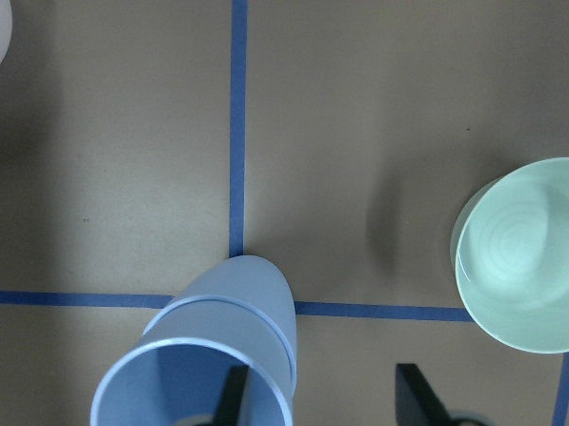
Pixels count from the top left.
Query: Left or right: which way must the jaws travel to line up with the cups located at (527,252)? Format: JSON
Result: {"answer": "right"}
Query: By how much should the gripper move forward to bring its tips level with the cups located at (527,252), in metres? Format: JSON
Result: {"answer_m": 0.149}
